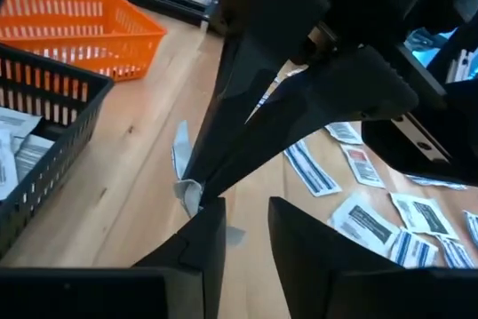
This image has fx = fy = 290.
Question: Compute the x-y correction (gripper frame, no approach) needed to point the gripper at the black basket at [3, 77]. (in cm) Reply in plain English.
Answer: The offset is 17.2 cm left and 4.2 cm up.

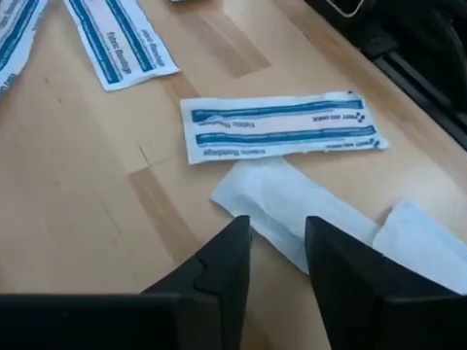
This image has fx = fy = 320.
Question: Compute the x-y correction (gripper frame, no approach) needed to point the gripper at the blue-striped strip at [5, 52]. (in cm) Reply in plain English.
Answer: The offset is 11.4 cm left and 6.0 cm up.

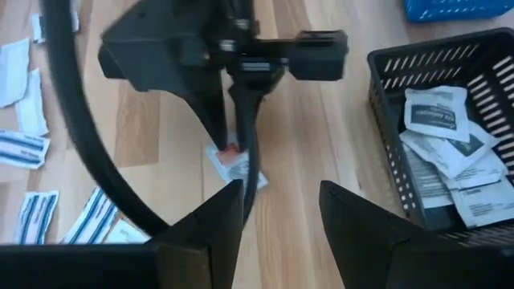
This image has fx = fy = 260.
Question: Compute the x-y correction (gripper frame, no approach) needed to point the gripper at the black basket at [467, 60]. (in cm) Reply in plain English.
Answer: The offset is 16.5 cm right and 4.5 cm up.

